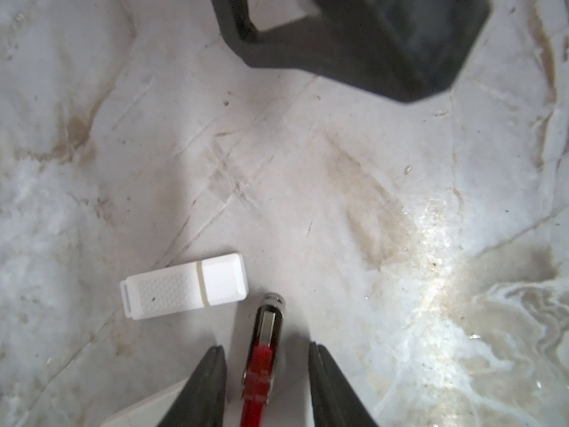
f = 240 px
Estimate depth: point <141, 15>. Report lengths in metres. 0.106 metres.
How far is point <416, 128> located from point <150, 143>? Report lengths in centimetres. 11.2 centimetres.
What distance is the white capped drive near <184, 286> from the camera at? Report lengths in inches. 3.7 inches.
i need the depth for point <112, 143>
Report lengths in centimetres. 10.3 centimetres.
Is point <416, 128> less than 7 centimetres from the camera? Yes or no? No.
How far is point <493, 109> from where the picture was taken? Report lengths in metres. 0.100 metres.
